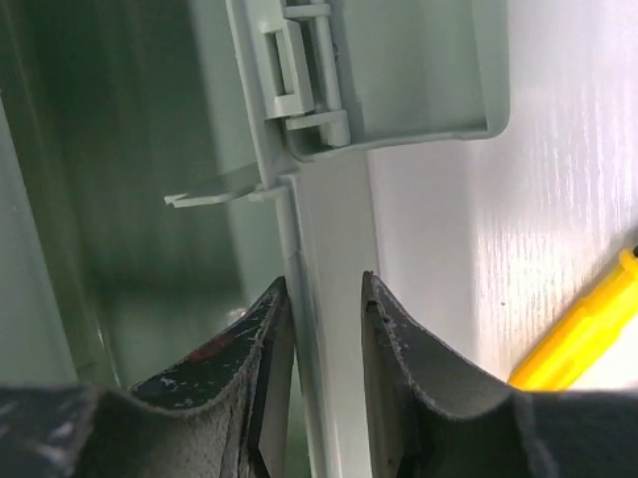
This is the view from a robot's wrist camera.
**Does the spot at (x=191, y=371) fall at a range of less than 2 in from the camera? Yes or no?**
no

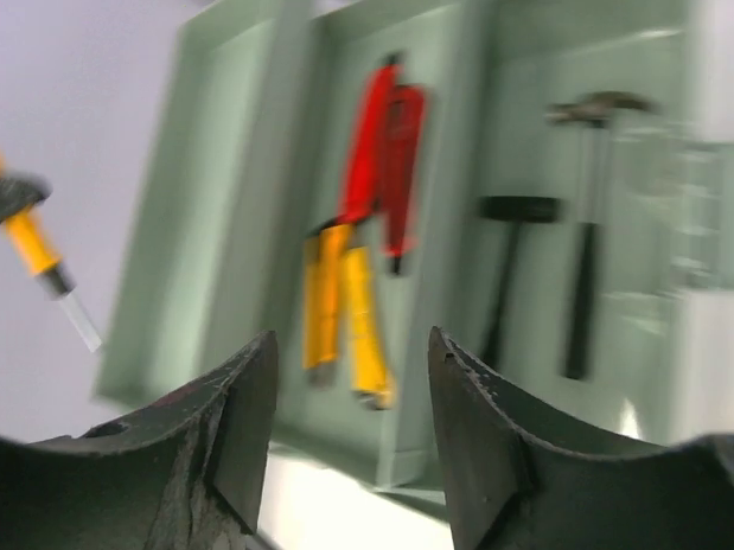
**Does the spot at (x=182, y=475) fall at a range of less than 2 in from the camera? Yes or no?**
no

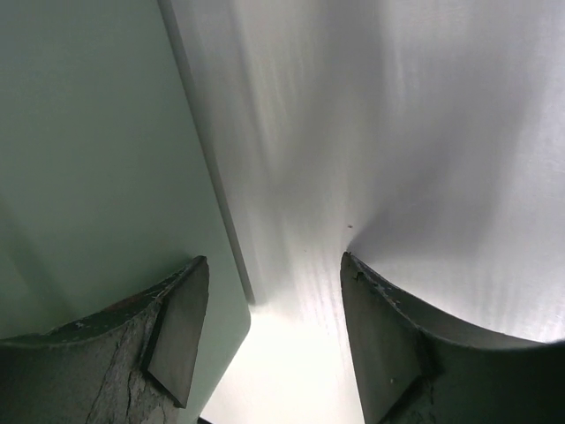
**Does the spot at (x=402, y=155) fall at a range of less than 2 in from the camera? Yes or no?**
no

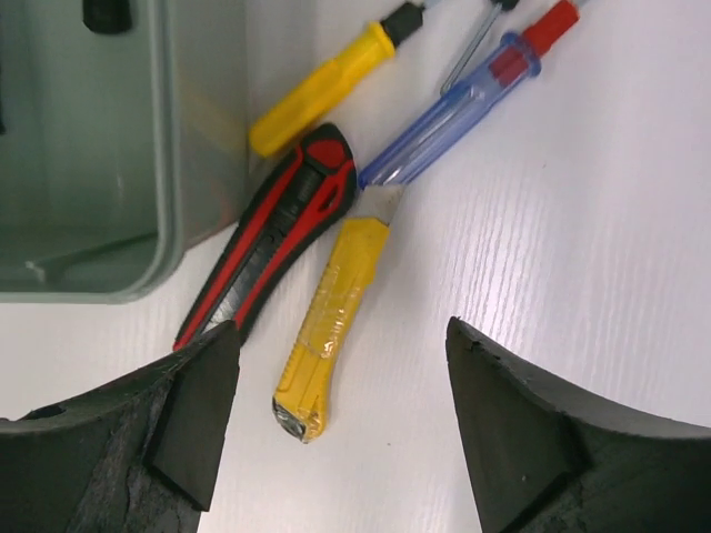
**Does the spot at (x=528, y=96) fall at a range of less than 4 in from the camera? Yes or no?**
no

